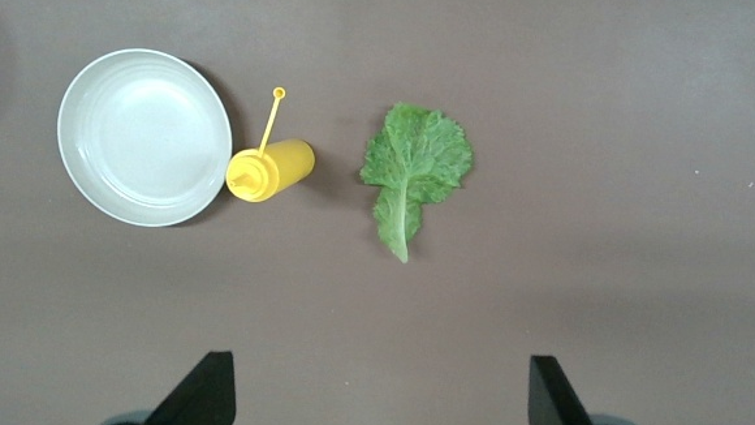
In the image, the sideways direction away from the leaf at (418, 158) for the gripper is left.
To be horizontally centred in the photo, the yellow squeeze bottle would need to move right.
The vertical direction in the image that takes the gripper toward the leaf is up.
